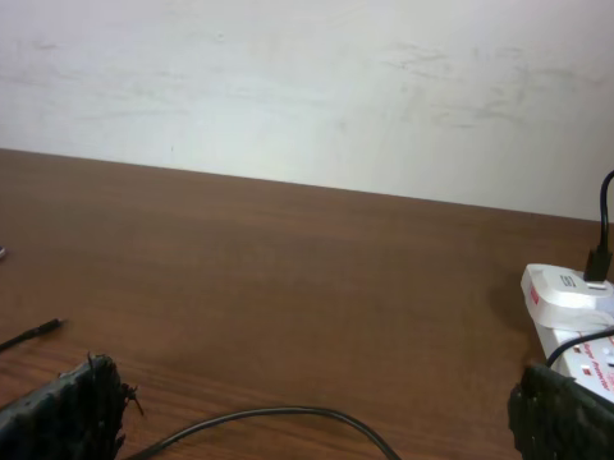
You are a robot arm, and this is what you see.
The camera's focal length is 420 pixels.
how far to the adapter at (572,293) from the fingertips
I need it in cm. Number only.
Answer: 33.5
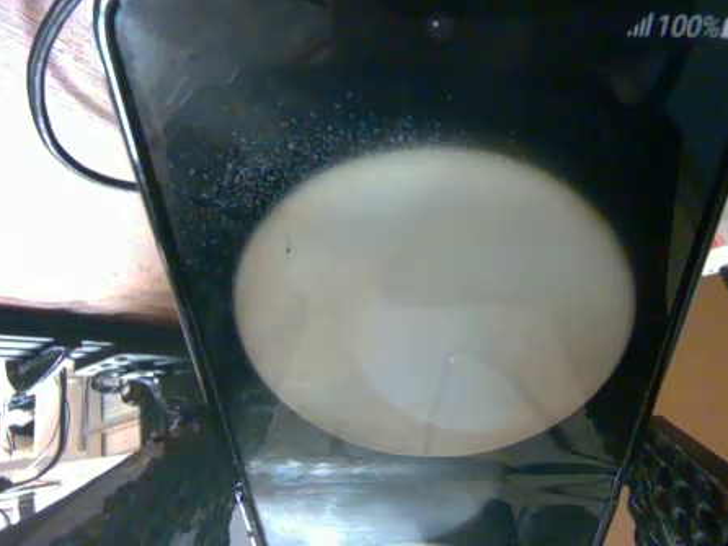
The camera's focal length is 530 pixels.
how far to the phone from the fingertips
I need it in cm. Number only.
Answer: 3.5
